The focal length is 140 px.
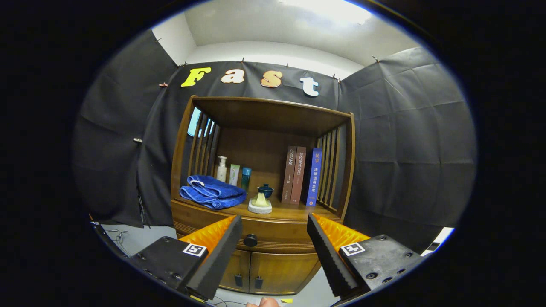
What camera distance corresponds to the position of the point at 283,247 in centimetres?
33.6

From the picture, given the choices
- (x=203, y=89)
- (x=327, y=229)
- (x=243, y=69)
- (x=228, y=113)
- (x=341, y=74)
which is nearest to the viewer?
(x=327, y=229)

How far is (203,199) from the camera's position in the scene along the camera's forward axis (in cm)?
36.0

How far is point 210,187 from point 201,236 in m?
0.355

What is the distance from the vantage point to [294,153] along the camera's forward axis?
56.4 cm

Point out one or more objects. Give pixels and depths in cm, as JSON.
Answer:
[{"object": "closed drawer", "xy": [273, 236], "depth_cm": 34.0}]

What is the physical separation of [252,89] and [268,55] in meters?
0.789

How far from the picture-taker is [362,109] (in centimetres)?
97.2

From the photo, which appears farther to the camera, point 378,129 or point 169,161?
point 169,161

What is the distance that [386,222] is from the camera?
0.566 meters

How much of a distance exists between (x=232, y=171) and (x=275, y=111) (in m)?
0.357

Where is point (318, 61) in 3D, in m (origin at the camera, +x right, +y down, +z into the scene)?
(0.589, -1.575, 1.415)

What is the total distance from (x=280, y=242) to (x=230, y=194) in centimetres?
23.2

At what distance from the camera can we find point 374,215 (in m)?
0.675

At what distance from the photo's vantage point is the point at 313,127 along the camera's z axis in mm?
582

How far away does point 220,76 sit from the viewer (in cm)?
112.2

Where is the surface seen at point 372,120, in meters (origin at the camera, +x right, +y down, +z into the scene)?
(0.738, -0.340, 0.860)

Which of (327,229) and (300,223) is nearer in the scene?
(327,229)
